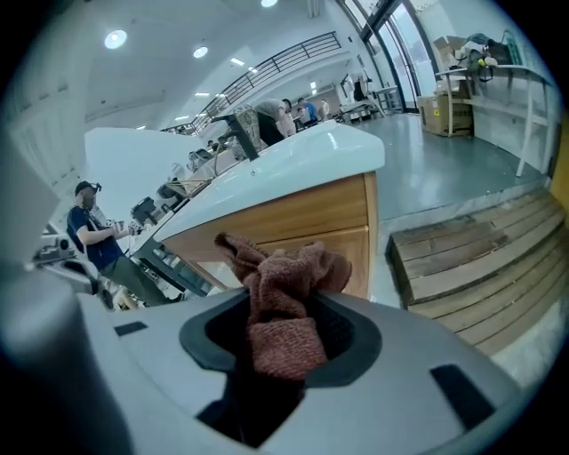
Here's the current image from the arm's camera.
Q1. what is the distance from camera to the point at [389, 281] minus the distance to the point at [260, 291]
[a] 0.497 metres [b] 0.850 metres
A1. a

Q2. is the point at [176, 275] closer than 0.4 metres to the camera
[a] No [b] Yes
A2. a

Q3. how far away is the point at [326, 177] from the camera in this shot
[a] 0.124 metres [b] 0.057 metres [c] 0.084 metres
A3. a

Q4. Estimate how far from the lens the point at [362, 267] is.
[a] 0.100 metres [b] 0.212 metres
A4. b

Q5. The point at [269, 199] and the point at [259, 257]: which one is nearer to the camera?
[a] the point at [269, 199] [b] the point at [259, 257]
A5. b

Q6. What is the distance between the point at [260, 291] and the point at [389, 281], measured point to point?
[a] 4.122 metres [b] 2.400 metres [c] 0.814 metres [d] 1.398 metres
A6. c

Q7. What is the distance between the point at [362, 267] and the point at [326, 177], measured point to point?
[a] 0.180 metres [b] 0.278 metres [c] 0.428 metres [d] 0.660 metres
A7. a

